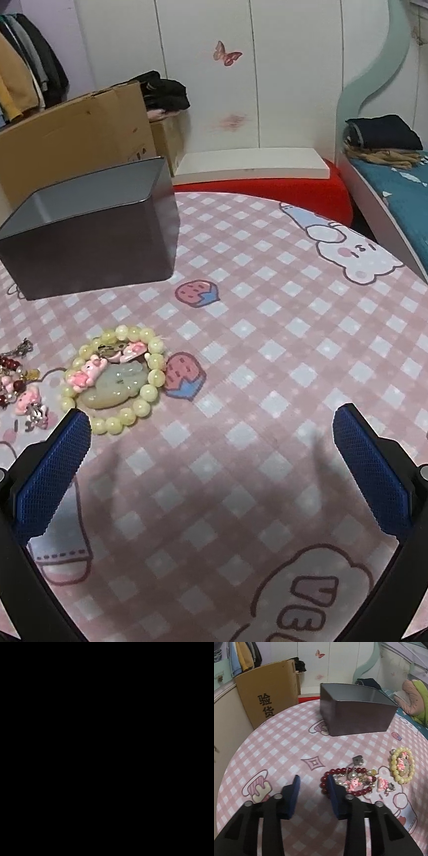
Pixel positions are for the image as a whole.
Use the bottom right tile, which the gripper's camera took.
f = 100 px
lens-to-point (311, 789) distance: 12.0 cm
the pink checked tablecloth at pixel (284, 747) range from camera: 16.0 cm
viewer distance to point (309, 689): 114.9 cm
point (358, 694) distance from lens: 21.2 cm
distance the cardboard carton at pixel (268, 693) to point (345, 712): 72.2 cm
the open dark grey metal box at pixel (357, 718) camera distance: 15.3 cm
